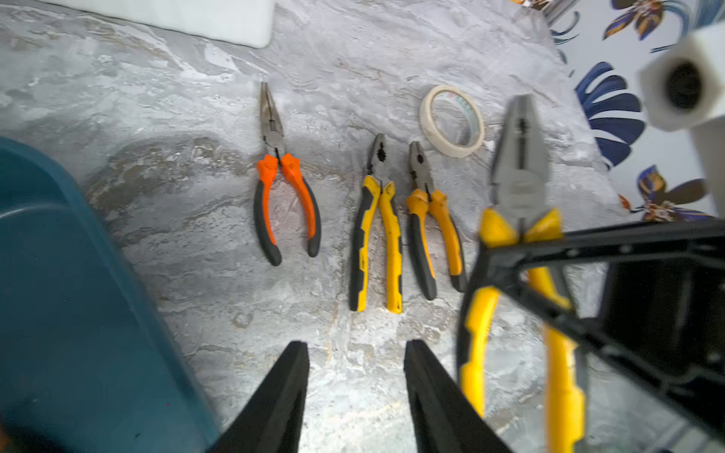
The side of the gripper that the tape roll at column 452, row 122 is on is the right.
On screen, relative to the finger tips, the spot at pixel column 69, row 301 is higher.
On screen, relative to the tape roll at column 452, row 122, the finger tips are lower.
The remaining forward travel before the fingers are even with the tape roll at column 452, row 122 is 307 millimeters.
